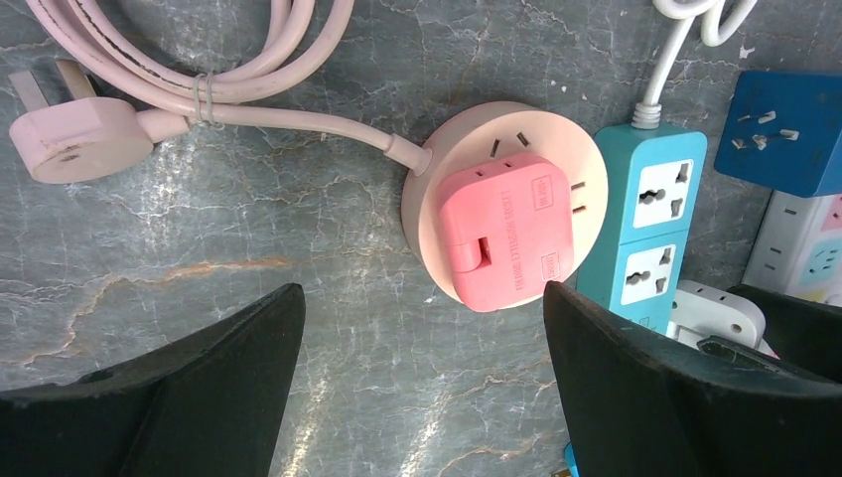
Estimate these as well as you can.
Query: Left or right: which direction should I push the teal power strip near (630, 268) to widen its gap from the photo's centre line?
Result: Right.
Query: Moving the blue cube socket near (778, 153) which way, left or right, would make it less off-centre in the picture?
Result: Left.
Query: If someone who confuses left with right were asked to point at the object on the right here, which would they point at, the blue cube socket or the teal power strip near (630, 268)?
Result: The teal power strip.
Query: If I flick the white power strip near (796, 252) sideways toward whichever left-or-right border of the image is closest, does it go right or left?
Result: Right.
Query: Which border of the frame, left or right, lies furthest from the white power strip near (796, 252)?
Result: Left.
